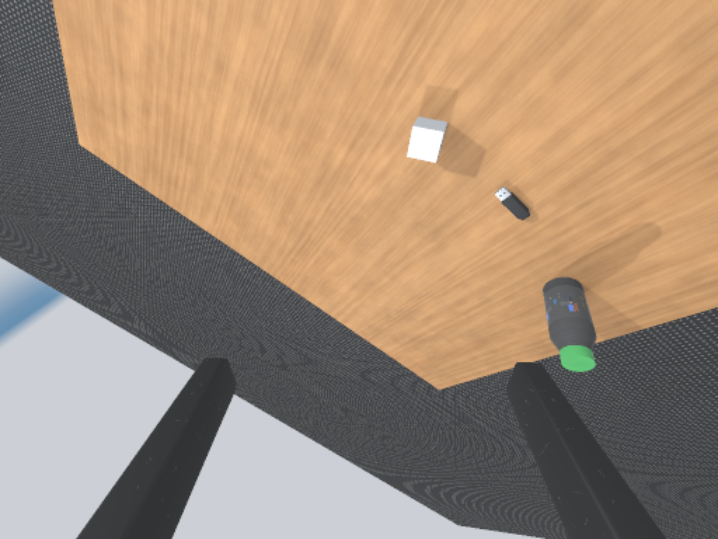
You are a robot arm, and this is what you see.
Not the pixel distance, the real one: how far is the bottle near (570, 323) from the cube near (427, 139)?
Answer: My estimate is 25.7 cm.
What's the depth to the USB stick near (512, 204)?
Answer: It's 33.6 cm away.
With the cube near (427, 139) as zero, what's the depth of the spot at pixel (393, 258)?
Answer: It's 16.1 cm farther away.
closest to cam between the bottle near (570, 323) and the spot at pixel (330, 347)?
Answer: The nearer one is the bottle near (570, 323).
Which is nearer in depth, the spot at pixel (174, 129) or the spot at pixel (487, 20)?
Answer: The spot at pixel (487, 20), it seems.
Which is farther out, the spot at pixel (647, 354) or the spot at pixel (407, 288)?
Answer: It would be the spot at pixel (647, 354).
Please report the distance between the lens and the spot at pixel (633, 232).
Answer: That's 32.4 cm.
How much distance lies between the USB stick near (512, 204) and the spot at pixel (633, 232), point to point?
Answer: approx 12.9 cm
